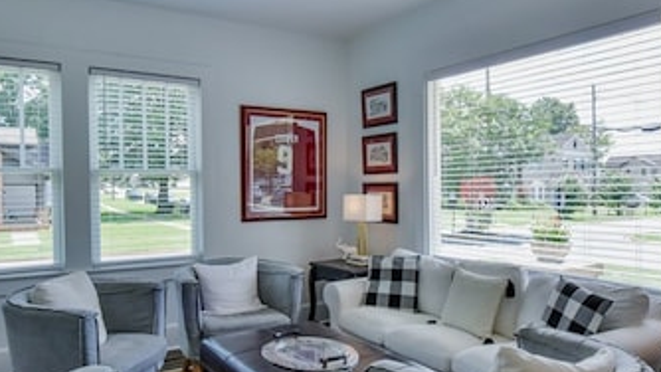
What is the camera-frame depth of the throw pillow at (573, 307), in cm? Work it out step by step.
Edges: (549, 300), (602, 324)
True size parallel to the image plane: about 30.1 cm
Size in pixels = sqrt((602 - 549)^2 + (324 - 300)^2) = 58 px
Focal length: about 530 px
Distance from the camera = focal length * true size / size in pixels = 530 * 30.1 / 58 = 275.1 cm
